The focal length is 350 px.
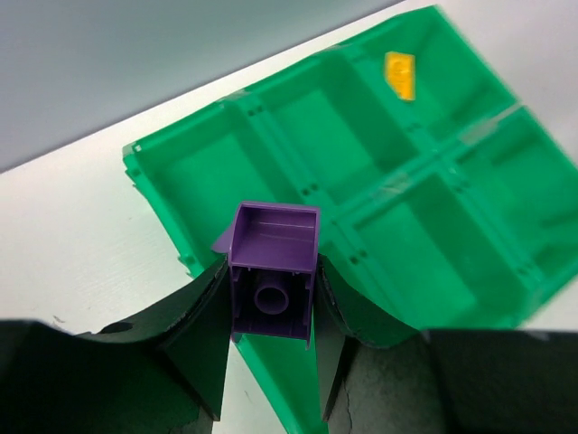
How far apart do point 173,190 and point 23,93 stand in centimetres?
15.1

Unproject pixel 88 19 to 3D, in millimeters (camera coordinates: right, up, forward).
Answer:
(-157, 158, 276)

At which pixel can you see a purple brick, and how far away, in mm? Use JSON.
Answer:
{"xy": [274, 271], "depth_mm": 132}

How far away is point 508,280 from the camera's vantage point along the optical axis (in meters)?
0.318

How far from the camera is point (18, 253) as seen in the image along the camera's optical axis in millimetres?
339

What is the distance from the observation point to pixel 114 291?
34.0 cm

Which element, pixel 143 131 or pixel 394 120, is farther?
pixel 143 131

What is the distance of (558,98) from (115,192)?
1.856 ft

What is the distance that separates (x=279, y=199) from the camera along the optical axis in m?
0.367

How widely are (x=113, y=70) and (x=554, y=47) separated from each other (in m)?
0.570

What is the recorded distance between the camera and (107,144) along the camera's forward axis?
0.380 m

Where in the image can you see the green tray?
(158, 177)

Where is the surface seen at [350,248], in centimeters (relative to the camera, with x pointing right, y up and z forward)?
(5.3, -2.4, 29.6)

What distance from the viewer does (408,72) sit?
0.420 m

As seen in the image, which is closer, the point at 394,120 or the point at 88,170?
the point at 394,120

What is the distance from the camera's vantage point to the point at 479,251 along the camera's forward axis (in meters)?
0.332

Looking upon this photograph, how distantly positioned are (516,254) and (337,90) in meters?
0.243

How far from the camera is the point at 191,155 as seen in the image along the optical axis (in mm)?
382

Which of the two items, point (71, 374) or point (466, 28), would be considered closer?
point (71, 374)
